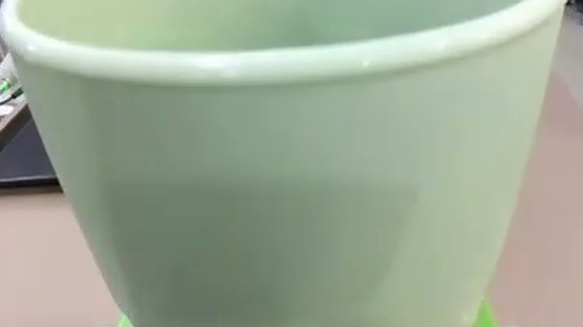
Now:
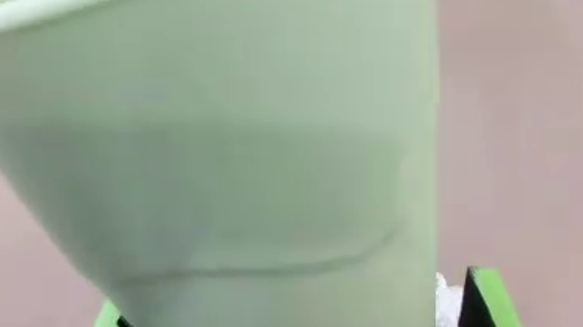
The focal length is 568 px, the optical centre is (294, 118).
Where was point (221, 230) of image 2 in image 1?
out of view
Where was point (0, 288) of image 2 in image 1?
out of view
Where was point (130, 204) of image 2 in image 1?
out of view
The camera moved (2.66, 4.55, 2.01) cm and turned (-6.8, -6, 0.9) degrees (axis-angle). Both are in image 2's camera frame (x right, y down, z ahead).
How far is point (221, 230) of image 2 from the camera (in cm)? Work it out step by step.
Same point in image 1: out of view, so can't triangulate
Depth ≈ 6.6 cm
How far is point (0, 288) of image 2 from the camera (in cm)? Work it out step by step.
Same point in image 1: out of view, so can't triangulate
Depth ≈ 25.6 cm
